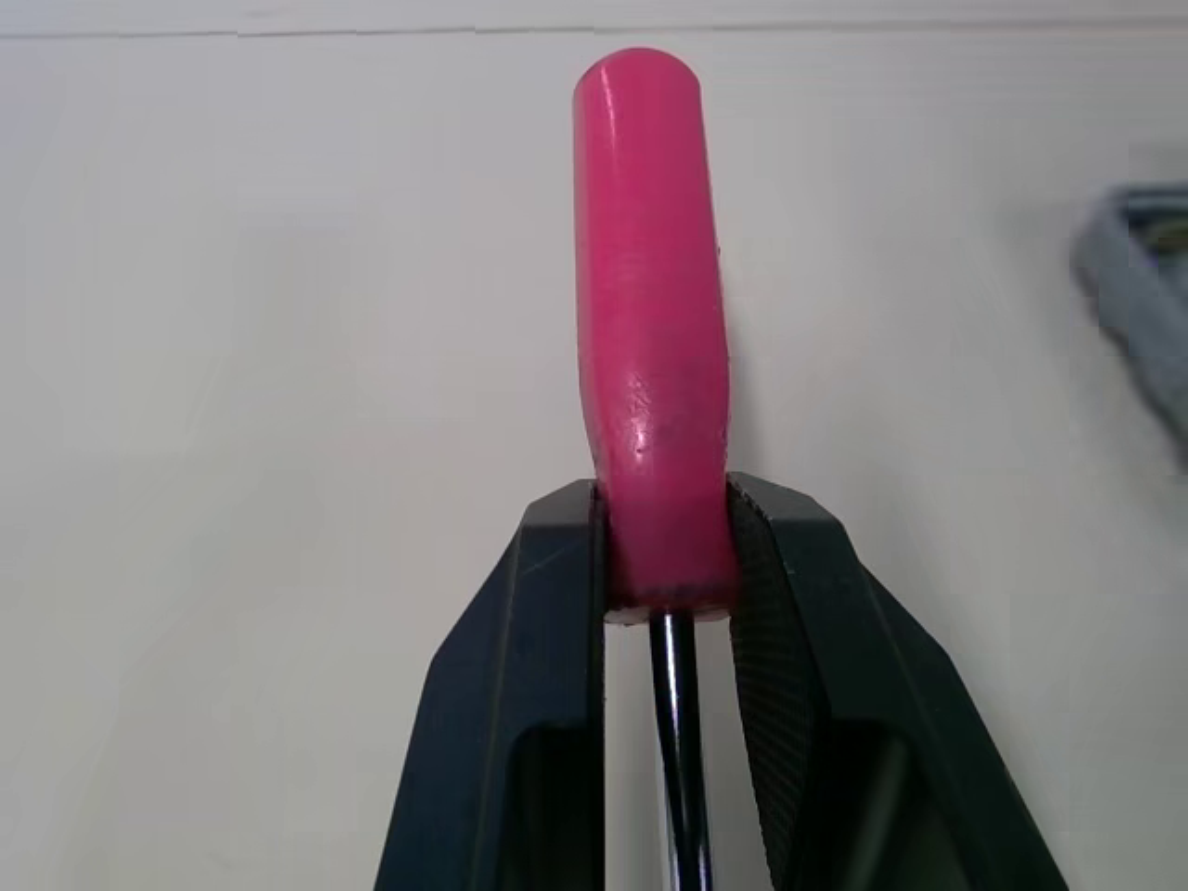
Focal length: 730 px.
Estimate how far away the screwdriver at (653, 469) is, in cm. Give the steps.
Physical size ≈ 1.6 cm
Edge pixels: (596, 472), (724, 467)
Apparent size = √((724 - 596)² + (472 - 467)²) = 128 px
Depth = focal length · physical size / apparent size = 730 · 1.6 / 128 = 9.1 cm
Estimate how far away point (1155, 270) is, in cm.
19.8
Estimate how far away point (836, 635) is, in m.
0.064
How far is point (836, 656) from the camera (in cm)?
6.2
